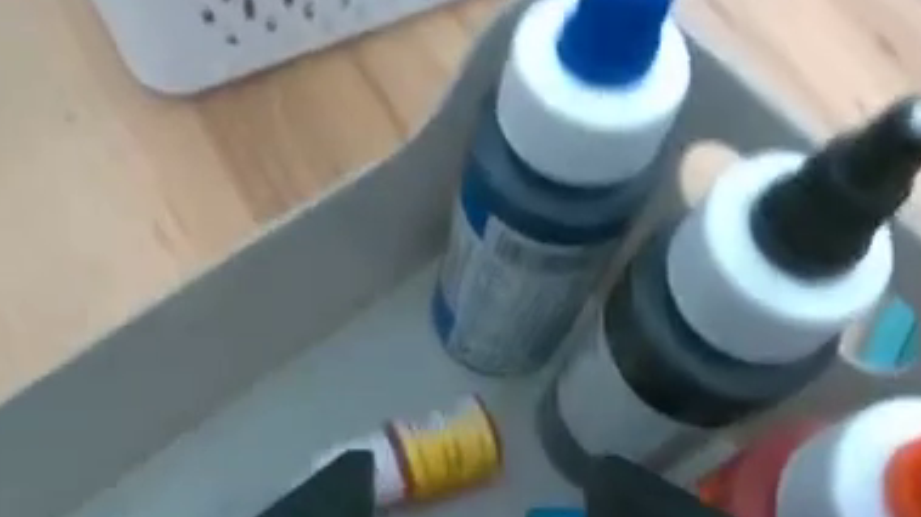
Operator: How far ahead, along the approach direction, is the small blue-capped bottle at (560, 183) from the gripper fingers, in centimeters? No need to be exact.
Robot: approximately 4 cm
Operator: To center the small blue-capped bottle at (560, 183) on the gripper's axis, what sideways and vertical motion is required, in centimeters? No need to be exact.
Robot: 1 cm to the right, 4 cm up
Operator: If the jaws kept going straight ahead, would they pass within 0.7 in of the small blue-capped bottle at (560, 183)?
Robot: no
